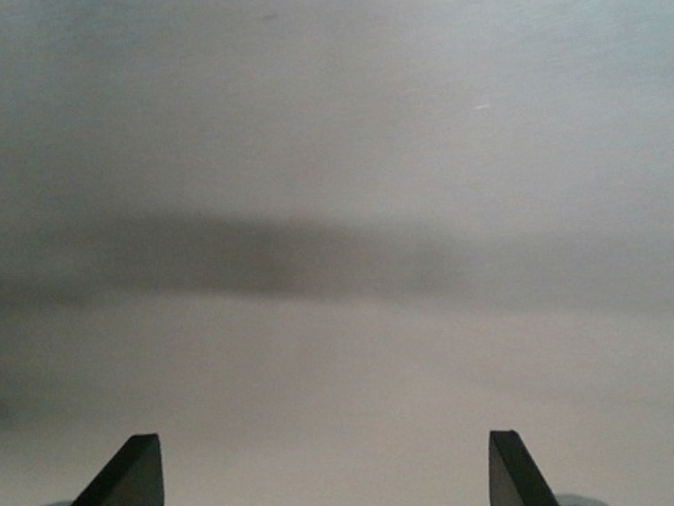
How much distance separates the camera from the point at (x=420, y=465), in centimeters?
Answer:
about 31.2 cm
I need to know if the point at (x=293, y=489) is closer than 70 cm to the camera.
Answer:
yes
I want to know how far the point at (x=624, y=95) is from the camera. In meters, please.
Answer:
about 0.217 m
